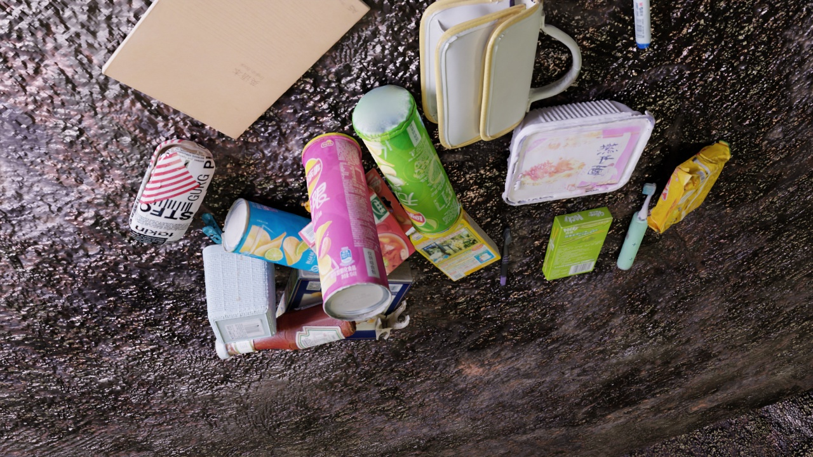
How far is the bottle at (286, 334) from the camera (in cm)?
86.2
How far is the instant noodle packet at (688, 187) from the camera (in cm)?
85.3
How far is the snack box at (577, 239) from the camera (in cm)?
95.4
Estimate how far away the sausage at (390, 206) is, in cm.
77.7
